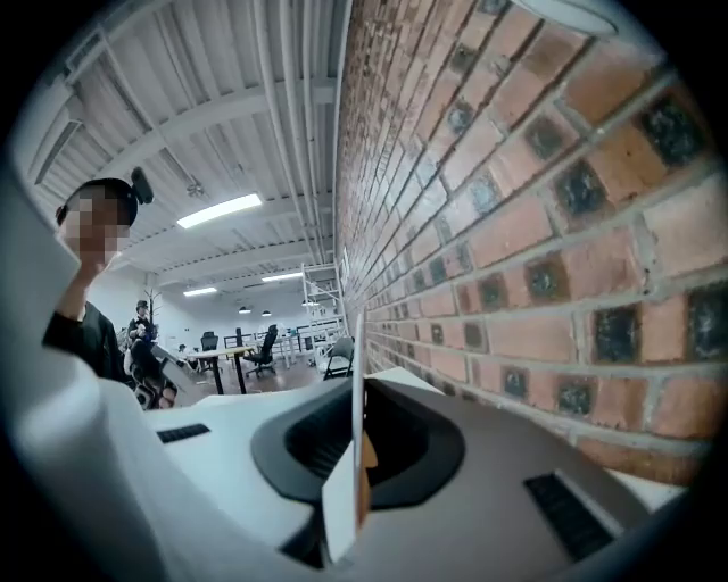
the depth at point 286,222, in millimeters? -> I'd estimate 3028 mm.
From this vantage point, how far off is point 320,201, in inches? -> It's roughly 100.4 in from the lens.
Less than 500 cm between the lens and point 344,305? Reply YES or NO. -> YES.
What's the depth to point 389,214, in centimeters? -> It's roughly 47.5 cm from the lens.
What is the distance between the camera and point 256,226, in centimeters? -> That's 290.5 cm.
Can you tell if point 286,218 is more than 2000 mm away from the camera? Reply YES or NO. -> YES.
